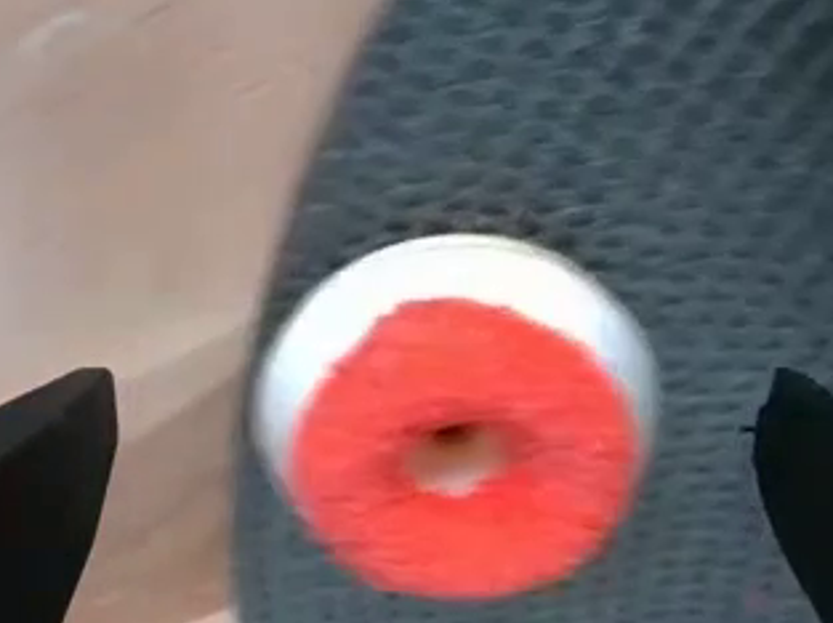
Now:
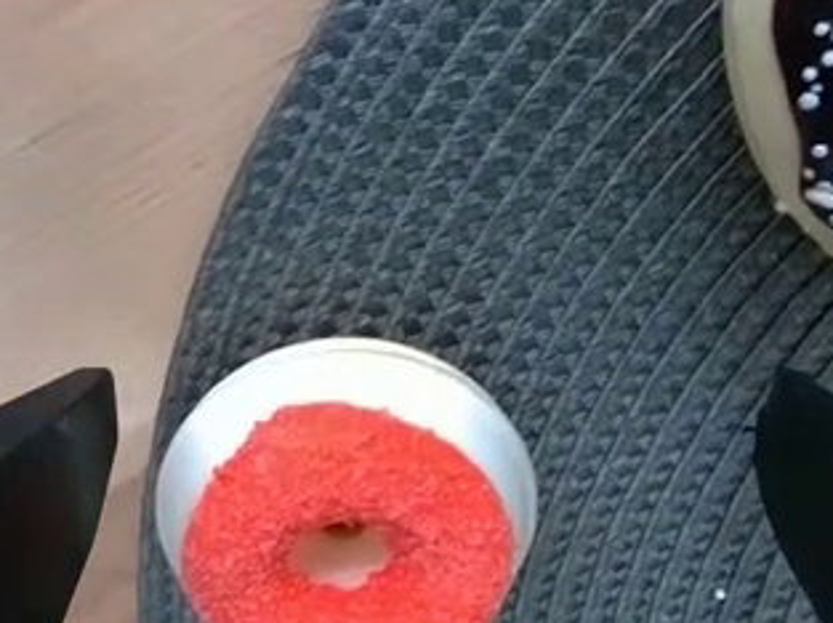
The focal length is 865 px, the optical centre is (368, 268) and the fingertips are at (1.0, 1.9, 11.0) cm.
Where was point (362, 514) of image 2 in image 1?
[481, 416]
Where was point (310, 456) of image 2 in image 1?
[429, 353]
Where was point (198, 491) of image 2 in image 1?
[306, 388]
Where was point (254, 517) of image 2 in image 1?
[368, 415]
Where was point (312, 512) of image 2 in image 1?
[429, 412]
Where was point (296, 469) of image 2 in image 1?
[415, 366]
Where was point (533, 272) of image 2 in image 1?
[662, 172]
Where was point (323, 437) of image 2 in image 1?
[444, 334]
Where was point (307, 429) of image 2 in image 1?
[427, 325]
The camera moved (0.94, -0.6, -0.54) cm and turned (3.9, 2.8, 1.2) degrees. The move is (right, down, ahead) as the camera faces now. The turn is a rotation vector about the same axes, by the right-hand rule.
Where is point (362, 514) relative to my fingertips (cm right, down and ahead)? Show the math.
Same point in image 1: (481, 416)
Lens distortion: small
With the camera's turn undone = (481, 416) rotated by (-3.9, -2.8, -1.2) degrees = (443, 474)
Disparity in x = 443 − 362 = 81 px
Pixels from centre = 443 − 368 = 75 px
Depth = (focal length × move right − pixels from centre × move ahead) ÷ disparity = (865 × 0.94 − 75 × (-0.54)) ÷ 81 = (813.1 − (-40.5)) ÷ 81 = 853.6 ÷ 81 = 10.5 cm
Right of the camera = (x − centre x) × depth ÷ focal length = (362 − 368) × 10.5 ÷ 865 = -0.1 cm
Down from the camera = (y − centre y) × depth ÷ focal length = (514 − 268) × 10.5 ÷ 865 = 3.0 cm
From the fingertips = (right, down, depth) − fingertips = (-0.1, 3.0, 10.5) − (1.0, 1.9, 11.0) = (-1.1, 1.1, -0.5) cm
Between the fingers? yes
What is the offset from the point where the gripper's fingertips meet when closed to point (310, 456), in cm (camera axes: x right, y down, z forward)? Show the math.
Same point in image 1: (429, 353)
Lens distortion: small
With the camera's turn undone = (429, 353) rotated by (-3.9, -2.8, -1.2) degrees = (389, 412)
Disparity in x = 389 − 310 = 79 px
Pixels from centre = 389 − 368 = 21 px
Depth = (focal length × move right − pixels from centre × move ahead) ÷ disparity = (865 × 0.94 − 21 × (-0.54)) ÷ 79 = (813.1 − (-11.34)) ÷ 79 = 824.44 ÷ 79 = 10.4 cm
Right of the camera = (x − centre x) × depth ÷ focal length = (310 − 368) × 10.4 ÷ 865 = -0.7 cm
Down from the camera = (y − centre y) × depth ÷ focal length = (456 − 268) × 10.4 ÷ 865 = 2.3 cm
From the fingertips = (right, down, depth) − fingertips = (-0.7, 2.3, 10.4) − (1.0, 1.9, 11.0) = (-1.7, 0.4, -0.6) cm
Between the fingers? yes
